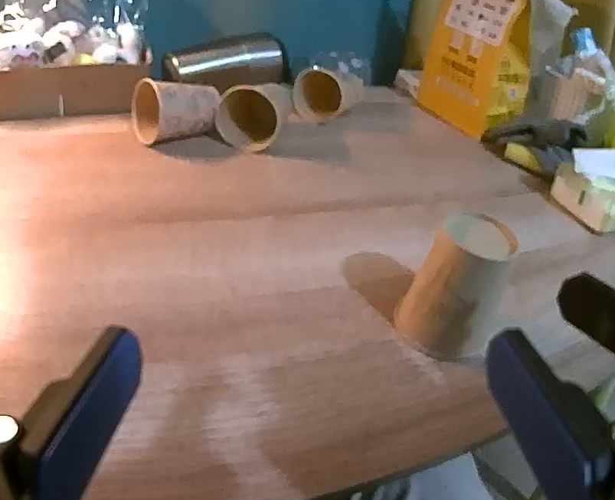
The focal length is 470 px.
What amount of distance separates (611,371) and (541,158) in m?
0.321

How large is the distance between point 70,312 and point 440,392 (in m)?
0.244

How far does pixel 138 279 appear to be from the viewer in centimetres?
31.8

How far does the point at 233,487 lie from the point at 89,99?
0.467 m

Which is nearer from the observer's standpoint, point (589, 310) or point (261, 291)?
point (589, 310)

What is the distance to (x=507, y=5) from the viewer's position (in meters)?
0.525

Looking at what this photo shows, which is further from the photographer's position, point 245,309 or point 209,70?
point 209,70

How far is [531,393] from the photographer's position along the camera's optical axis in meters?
0.089

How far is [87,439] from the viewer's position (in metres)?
0.084

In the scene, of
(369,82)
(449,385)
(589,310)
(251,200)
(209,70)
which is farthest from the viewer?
(369,82)

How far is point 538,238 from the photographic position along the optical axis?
0.444 m

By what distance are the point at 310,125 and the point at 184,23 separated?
0.243m

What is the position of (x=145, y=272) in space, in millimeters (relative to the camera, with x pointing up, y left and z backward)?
(-18, 117, -325)

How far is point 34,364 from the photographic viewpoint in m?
0.243

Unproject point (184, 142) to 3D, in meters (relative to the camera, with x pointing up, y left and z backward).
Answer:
(0.115, 0.134, -0.489)

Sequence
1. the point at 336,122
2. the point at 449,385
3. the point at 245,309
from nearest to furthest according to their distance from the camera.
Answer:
the point at 449,385 → the point at 245,309 → the point at 336,122

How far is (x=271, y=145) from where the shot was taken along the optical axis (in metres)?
0.515

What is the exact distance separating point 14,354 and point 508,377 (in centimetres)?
26.9

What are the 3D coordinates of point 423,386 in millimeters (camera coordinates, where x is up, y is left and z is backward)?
(-87, -73, -284)

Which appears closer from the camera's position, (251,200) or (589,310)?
(589,310)

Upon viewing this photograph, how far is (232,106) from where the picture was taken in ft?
1.630

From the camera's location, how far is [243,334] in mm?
296

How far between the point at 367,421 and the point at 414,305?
0.281 feet
